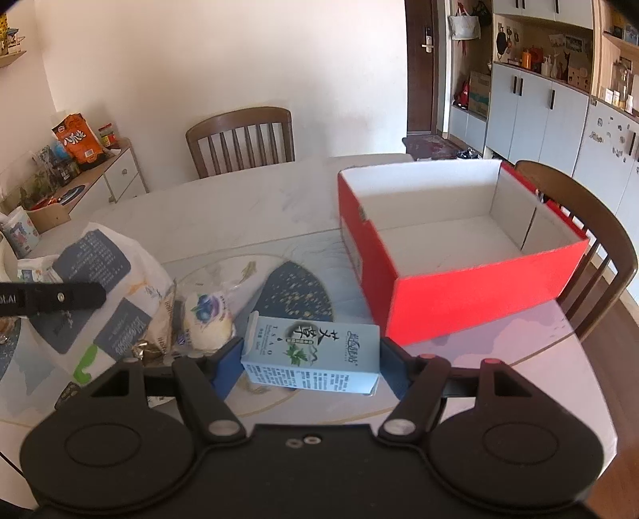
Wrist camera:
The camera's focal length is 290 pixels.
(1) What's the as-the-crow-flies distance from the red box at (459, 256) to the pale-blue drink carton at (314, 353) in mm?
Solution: 348
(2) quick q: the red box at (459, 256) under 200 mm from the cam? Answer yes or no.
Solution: no
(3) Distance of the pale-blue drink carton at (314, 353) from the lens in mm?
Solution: 131
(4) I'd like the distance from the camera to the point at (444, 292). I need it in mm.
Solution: 249
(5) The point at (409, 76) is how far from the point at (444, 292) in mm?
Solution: 3125
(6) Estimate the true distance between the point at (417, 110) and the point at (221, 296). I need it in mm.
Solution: 3230
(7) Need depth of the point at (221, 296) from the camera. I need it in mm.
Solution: 331
